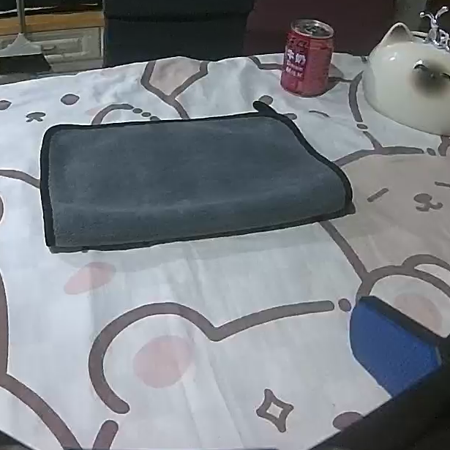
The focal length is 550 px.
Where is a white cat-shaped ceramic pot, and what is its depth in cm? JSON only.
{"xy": [421, 80], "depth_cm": 63.5}
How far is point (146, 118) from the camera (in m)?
0.662
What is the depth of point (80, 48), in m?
2.182
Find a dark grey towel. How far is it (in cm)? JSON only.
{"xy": [124, 183], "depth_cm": 54.2}
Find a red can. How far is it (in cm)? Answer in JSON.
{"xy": [311, 37], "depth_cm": 67.1}
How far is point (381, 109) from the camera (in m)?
0.690
